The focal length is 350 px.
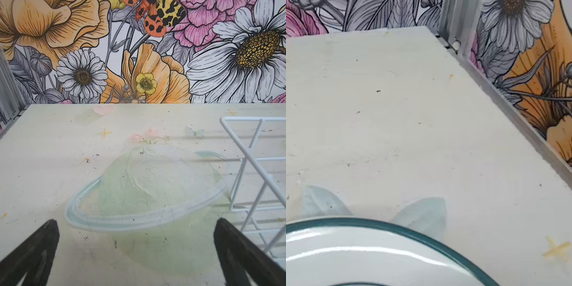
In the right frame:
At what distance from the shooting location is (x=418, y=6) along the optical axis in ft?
1.603

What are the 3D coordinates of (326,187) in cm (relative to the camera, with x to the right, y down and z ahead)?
(-7.7, 3.1, 25.0)

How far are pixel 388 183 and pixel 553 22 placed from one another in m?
0.238

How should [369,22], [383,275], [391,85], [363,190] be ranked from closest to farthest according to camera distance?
[383,275], [363,190], [391,85], [369,22]

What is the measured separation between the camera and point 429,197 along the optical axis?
0.263m

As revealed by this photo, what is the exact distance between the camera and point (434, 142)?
308 mm

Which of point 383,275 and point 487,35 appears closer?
point 383,275

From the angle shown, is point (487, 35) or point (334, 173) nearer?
point (334, 173)

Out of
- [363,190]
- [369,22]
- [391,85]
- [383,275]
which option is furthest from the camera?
[369,22]

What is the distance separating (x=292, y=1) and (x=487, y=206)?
0.321m

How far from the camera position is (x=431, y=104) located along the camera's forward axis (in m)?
0.346

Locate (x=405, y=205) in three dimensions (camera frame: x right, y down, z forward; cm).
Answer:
(-1.9, 4.2, 25.3)

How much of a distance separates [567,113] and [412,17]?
0.235m

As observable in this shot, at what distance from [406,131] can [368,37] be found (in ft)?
0.557

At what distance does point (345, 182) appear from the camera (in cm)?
25.7

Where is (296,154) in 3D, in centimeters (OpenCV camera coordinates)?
(-10.7, 0.9, 26.8)

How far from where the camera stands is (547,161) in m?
0.316

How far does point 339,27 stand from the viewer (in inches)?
17.87

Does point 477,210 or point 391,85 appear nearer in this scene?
point 477,210

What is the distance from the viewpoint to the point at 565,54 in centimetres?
37.7

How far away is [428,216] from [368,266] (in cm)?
8.0

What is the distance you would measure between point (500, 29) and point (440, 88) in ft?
0.451

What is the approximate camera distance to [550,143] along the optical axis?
41.0 cm
